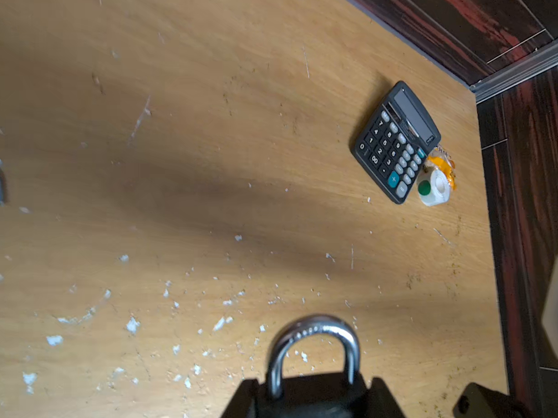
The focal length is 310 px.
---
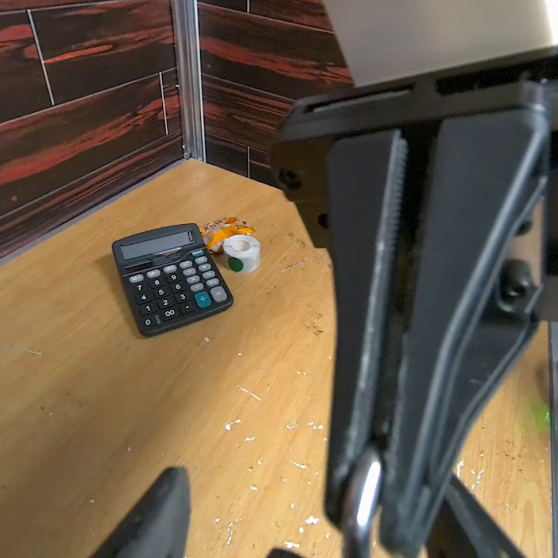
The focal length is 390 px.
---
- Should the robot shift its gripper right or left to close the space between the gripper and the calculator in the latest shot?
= left
